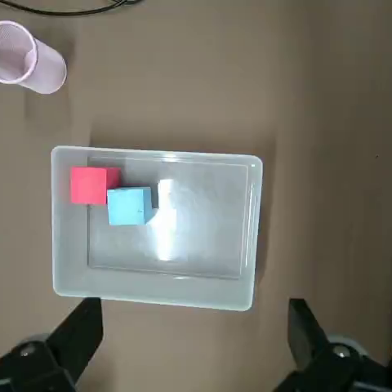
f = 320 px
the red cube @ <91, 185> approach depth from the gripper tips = 36.9 centimetres
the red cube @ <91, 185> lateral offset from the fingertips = left by 20.1 centimetres
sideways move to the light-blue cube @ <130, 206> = left by 13.6 centimetres
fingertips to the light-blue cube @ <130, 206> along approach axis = 36.7 centimetres
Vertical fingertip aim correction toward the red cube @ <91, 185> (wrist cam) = up
